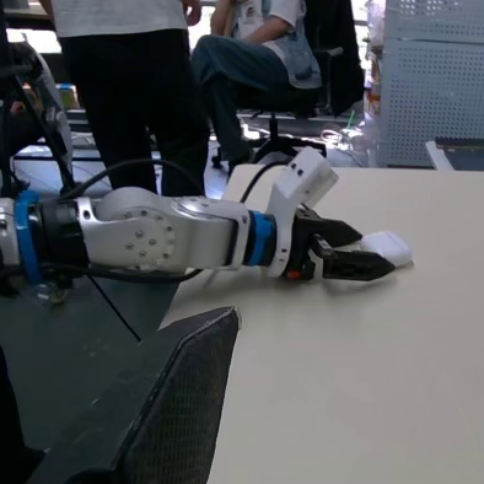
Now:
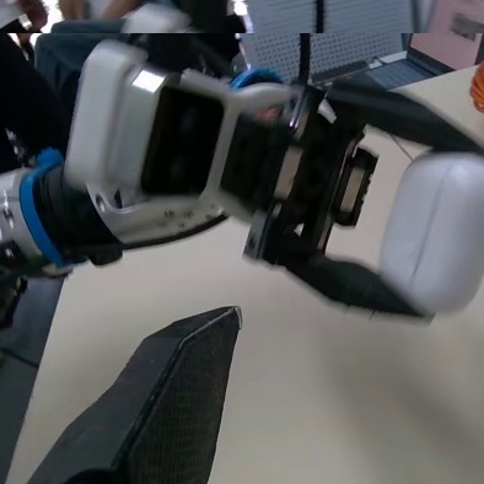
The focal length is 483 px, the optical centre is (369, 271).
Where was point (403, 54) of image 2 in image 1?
out of view
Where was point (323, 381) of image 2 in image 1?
[436, 426]
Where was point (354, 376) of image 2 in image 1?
[469, 432]
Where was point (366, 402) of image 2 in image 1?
[480, 464]
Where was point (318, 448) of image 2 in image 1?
out of view
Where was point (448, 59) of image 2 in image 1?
out of view
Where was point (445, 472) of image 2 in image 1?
out of view
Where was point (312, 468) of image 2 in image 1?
out of view
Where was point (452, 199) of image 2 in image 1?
out of view
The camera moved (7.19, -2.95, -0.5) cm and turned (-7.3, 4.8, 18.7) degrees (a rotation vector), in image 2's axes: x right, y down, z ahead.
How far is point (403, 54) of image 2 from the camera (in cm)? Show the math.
In image 1: out of view, so can't triangulate
Depth by eye ≈ 119.1 cm
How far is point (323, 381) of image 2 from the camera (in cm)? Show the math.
In image 1: (436, 426)
Lens distortion: small
Corrected for the turn = (436, 426) rotated by (7.3, -4.8, -18.7) degrees = (429, 338)
Disparity in x = 429 - 323 = 106 px
Pixels from centre = 429 - 369 = 60 px
Depth = (focal length * move right - pixels from centre * move ahead) / disparity = (483 * 7.19 - 60 * (-0.5)) / 106 = (3472.77 - (-30)) / 106 = 3502.77 / 106 = 33.0 cm
